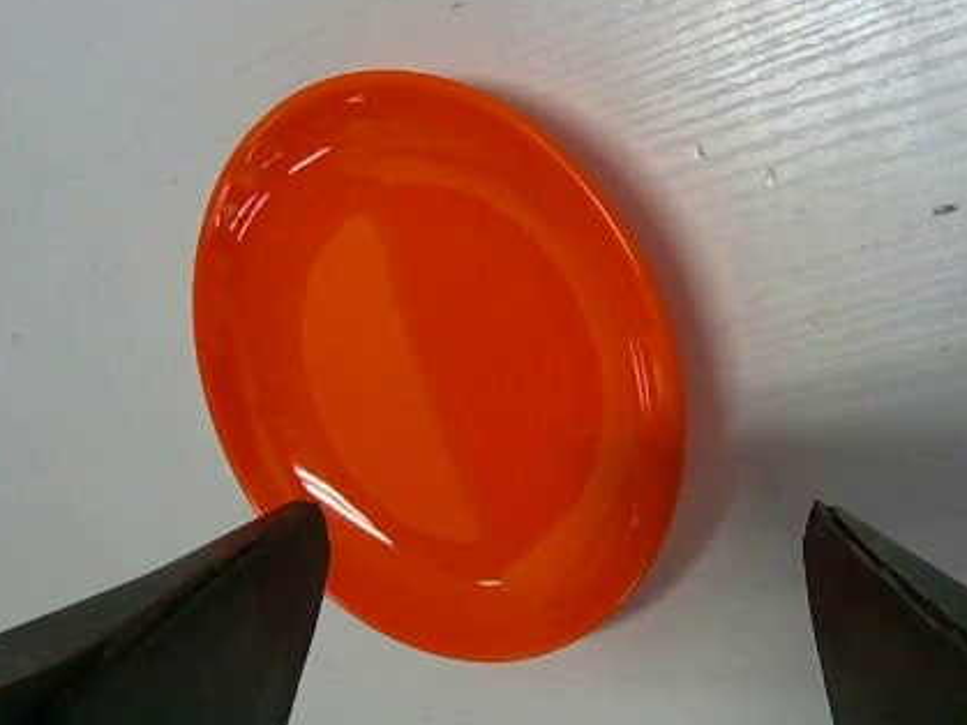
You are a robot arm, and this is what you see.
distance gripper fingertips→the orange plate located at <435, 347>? around 94 millimetres
